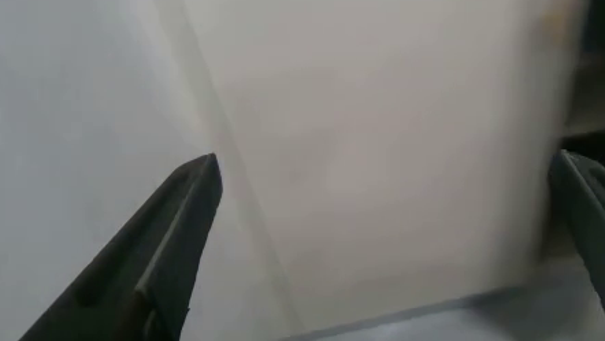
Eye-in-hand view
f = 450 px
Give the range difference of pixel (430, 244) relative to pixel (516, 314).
Estimated -12.4 cm.
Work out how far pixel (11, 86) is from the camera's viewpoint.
Close to 24.3 cm.
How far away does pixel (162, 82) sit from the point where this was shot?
Roughly 44.8 cm.
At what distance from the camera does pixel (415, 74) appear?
Roughly 47.7 cm.
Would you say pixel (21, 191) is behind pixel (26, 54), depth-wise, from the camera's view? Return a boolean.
False
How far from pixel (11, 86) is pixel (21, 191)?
Estimated: 5.6 cm.
